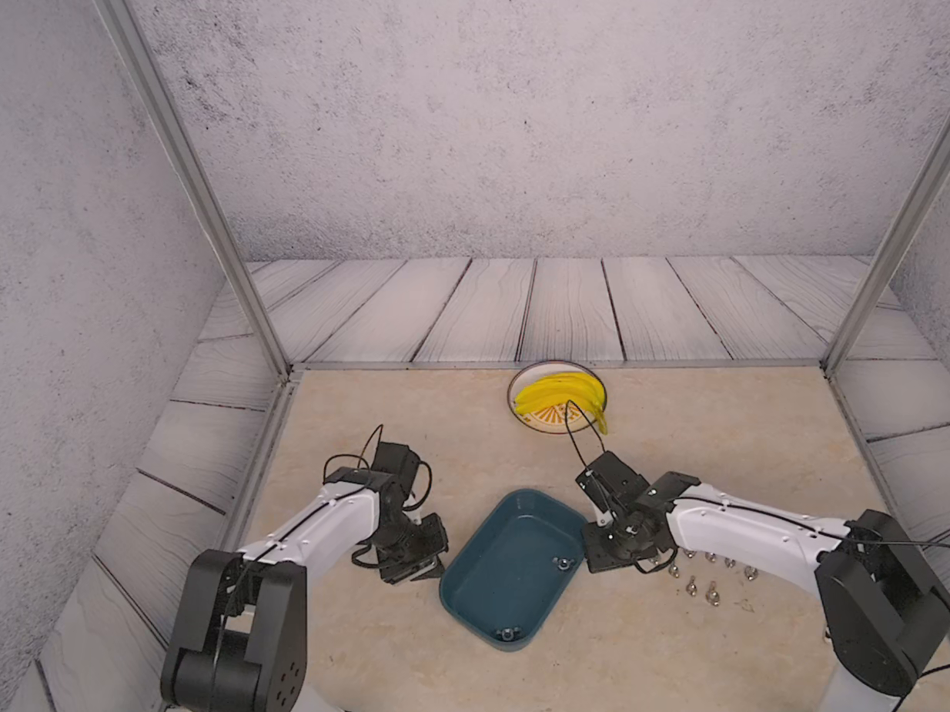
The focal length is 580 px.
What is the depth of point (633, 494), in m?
0.721
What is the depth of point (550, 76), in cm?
85.3
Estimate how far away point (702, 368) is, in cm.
123.2
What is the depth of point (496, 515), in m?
0.939
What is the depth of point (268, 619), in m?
0.456
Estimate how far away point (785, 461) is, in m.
1.072
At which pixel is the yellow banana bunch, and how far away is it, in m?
(583, 389), 1.119 m
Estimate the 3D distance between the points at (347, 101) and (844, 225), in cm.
85.4
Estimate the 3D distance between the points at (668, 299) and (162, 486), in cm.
93.4
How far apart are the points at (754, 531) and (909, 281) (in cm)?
74.2
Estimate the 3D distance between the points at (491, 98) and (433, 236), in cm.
26.1
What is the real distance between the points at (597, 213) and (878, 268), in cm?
53.3
